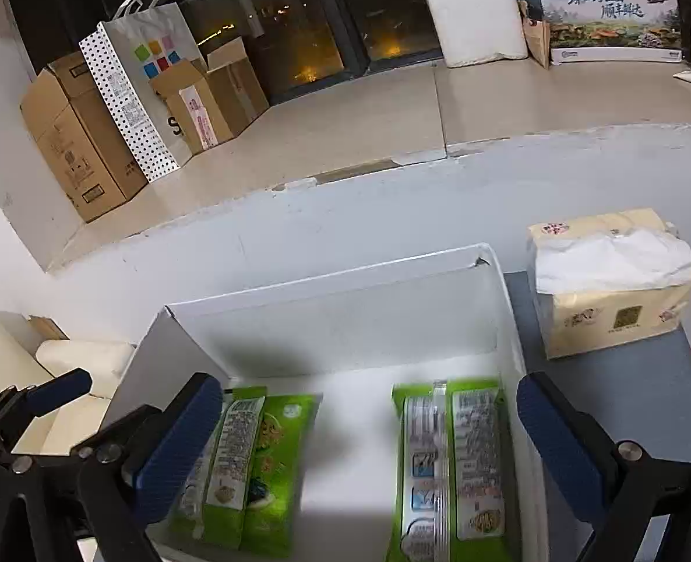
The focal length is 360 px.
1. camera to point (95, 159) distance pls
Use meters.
0.62
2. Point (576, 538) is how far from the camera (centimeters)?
15
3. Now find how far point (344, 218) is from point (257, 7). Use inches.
28
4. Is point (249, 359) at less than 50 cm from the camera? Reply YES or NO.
YES
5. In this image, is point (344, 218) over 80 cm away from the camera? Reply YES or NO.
NO
